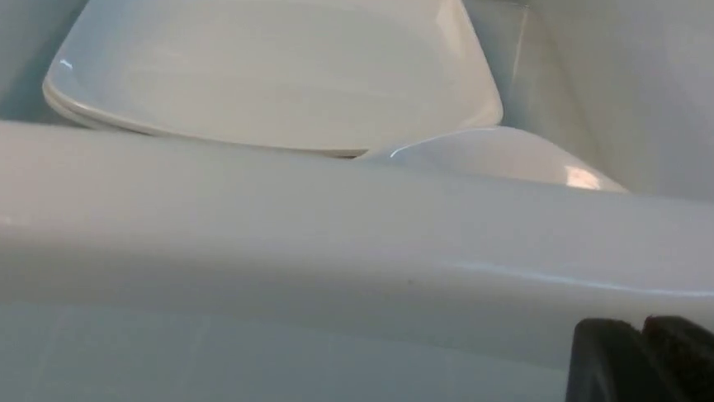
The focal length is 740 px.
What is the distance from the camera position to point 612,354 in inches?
4.03

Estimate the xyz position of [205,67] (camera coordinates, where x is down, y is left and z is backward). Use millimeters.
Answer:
(-75, 85, -417)

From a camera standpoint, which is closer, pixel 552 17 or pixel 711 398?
pixel 711 398

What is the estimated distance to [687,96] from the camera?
35.1cm

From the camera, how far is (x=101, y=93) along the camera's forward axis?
1.224ft

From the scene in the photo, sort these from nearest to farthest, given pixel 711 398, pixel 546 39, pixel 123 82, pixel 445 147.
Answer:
pixel 711 398 → pixel 445 147 → pixel 123 82 → pixel 546 39

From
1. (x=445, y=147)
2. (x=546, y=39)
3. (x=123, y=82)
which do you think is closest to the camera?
(x=445, y=147)

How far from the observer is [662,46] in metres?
0.38

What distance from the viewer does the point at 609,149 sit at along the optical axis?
42.2 centimetres

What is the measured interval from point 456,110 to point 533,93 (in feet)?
0.29

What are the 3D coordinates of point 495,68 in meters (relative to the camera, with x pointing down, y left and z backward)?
(-0.088, -0.092, -0.497)

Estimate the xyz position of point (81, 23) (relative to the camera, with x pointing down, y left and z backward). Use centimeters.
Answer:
(-10.1, 15.7, -42.2)

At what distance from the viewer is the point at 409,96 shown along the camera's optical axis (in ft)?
1.38

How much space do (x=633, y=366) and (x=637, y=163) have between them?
31.0 cm

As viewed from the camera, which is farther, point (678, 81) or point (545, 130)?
point (545, 130)

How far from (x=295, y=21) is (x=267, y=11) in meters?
0.02

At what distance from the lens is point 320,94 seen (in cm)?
41.3

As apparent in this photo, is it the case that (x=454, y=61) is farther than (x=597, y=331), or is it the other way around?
(x=454, y=61)

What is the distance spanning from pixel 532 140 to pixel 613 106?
0.390ft

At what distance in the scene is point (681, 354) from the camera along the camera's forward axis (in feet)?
0.33

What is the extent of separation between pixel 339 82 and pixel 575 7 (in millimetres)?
188

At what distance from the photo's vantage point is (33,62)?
1.400 ft

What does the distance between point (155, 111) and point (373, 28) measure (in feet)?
0.57
